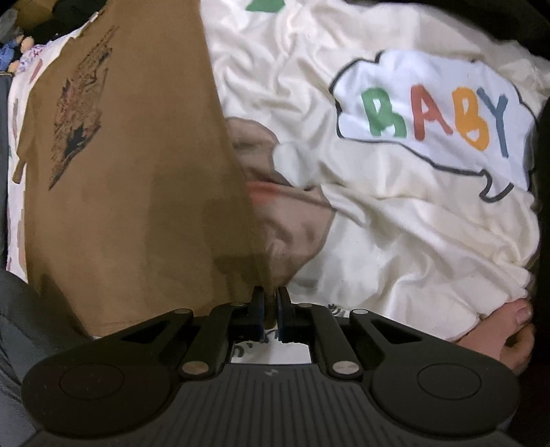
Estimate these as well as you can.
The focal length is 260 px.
Measured from the camera, the closer of the point at (405, 334) and the point at (469, 176) is the point at (405, 334).
The camera depth at the point at (466, 241) is 132mm.
In the comparison between the point at (401, 156) and the point at (191, 168), the closer to the camera is the point at (401, 156).
